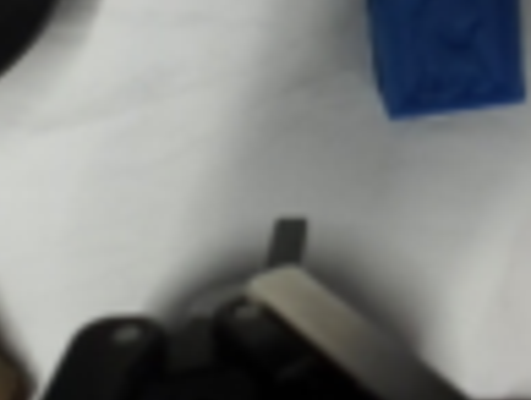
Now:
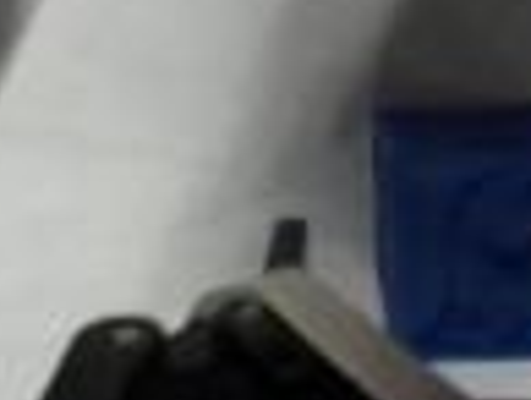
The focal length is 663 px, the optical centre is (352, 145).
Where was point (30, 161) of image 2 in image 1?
[132, 33]
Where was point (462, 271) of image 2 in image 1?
[427, 53]
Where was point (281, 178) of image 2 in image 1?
[305, 27]
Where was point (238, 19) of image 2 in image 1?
out of view
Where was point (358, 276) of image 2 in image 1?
[365, 93]
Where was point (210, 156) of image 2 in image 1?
[254, 16]
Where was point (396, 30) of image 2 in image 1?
out of view
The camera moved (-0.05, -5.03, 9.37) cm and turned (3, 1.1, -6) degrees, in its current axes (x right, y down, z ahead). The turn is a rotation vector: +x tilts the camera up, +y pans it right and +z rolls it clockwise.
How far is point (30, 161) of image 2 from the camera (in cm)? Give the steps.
Match in image 1: (132, 33)
Lens distortion: small
With the camera's turn undone = (132, 33) rotated by (-3, -1.1, 6) degrees = (131, 45)
Parallax in y = 45 - 161 = -116 px
Pixels from centre = 45 - 145 = -100 px
Depth = (focal length × move down - pixels from centre × move ahead) / parallax = (663 × (-5.03) - (-100) × 9.37) / (-116) = (-3334.89 - (-937)) / (-116) = -2397.89 / (-116) = 20.7 cm
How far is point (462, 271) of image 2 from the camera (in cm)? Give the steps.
Match in image 1: (427, 53)
Lens distortion: small
With the camera's turn undone = (427, 53) rotated by (-3, -1.1, 6) degrees = (421, 96)
Parallax in y = 96 - 271 = -175 px
Pixels from centre = 96 - 145 = -49 px
Depth = (focal length × move down - pixels from centre × move ahead) / parallax = (663 × (-5.03) - (-49) × 9.37) / (-175) = (-3334.89 - (-459.13)) / (-175) = -2875.76 / (-175) = 16.4 cm
